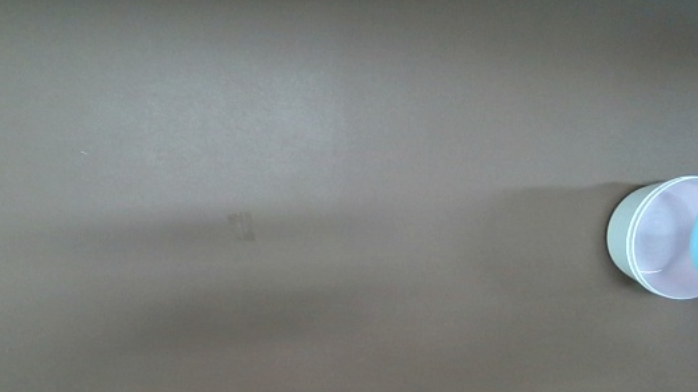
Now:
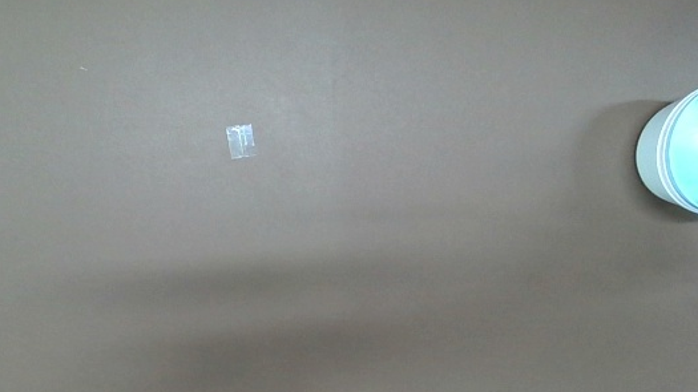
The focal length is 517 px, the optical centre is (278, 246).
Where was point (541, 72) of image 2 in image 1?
[524, 157]
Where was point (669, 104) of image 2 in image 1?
[643, 187]
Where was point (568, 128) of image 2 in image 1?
[548, 208]
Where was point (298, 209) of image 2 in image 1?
[295, 290]
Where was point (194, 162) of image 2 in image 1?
[194, 248]
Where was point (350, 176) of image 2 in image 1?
[345, 258]
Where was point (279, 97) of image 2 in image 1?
[277, 184]
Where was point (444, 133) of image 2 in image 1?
[434, 215]
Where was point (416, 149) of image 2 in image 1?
[408, 231]
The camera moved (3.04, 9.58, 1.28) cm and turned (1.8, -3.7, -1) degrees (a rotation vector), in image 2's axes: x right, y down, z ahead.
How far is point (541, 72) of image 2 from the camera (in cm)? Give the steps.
In image 1: (524, 157)
Lens distortion: small
Without the rotation = (524, 157) rotated by (-1.8, 3.7, 1) degrees = (566, 176)
Shift in y = 176 - 72 = 104 px
Pixels from centre = 176 - 246 = -70 px
Depth = (focal length * move down - pixels from centre * move ahead) / shift = (517 * 9.58 - (-70) * 1.28) / 104 = (4952.86 - (-89.6)) / 104 = 5042.46 / 104 = 48.5 cm
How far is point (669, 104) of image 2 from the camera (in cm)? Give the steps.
In image 1: (643, 187)
Lens distortion: small
Without the rotation = (643, 187) rotated by (-1.8, 3.7, 1) degrees = (695, 208)
Shift in y = 208 - 104 = 104 px
Pixels from centre = 208 - 246 = -38 px
Depth = (focal length * move down - pixels from centre * move ahead) / shift = (517 * 9.58 - (-38) * 1.28) / 104 = (4952.86 - (-48.64)) / 104 = 5001.5 / 104 = 48.1 cm
